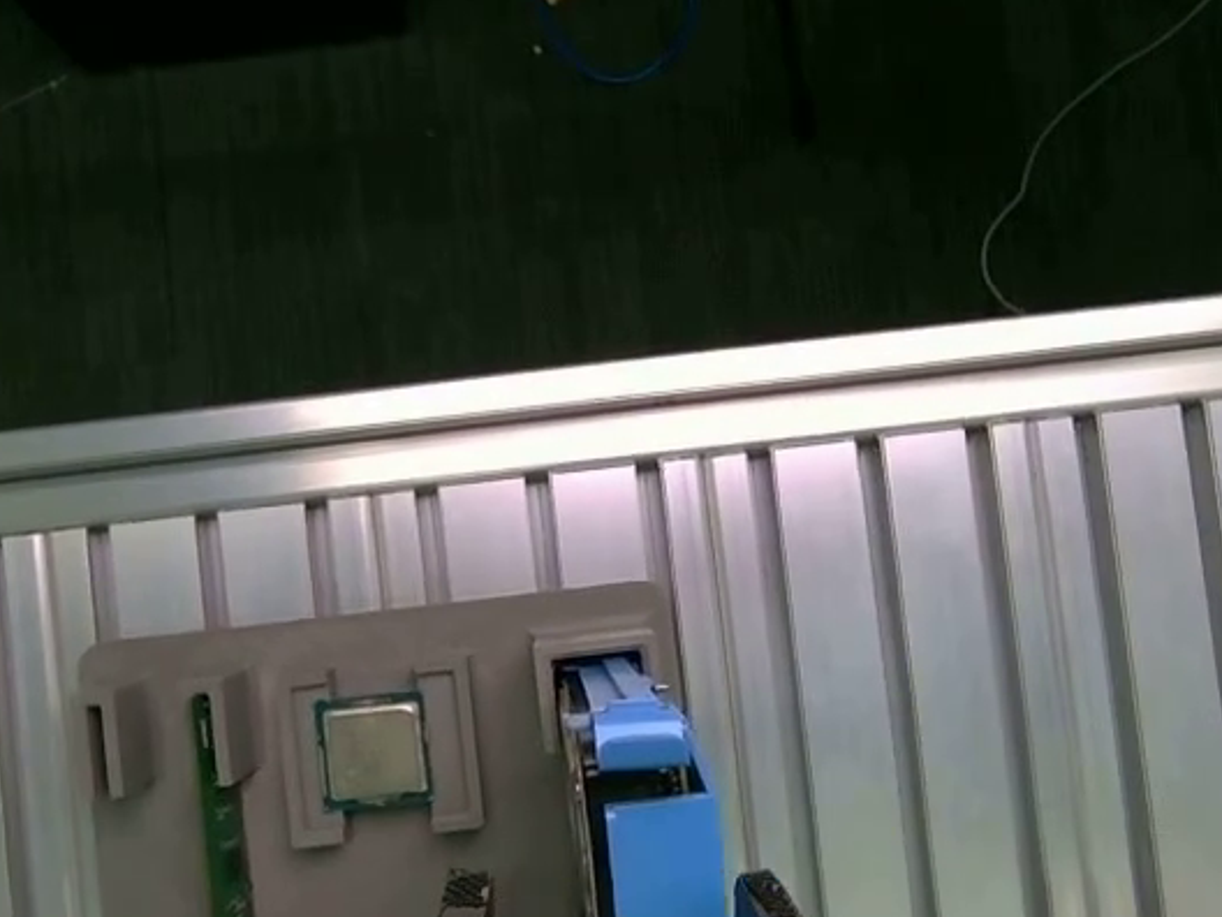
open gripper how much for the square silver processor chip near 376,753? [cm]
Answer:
3.5 cm
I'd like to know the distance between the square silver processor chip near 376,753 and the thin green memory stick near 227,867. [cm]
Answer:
6.1 cm
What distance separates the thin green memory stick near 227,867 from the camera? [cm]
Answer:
29.9 cm
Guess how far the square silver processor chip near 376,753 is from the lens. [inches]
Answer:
11.9 in
